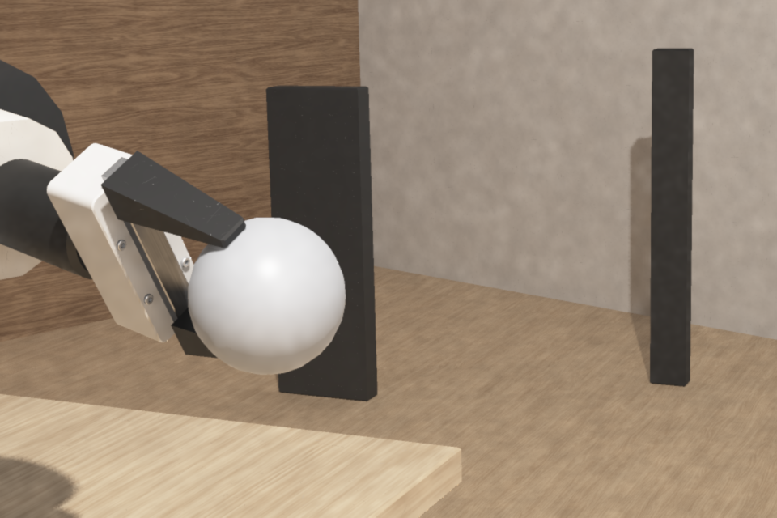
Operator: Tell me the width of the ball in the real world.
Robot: 6.5cm
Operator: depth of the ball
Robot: 61.6cm
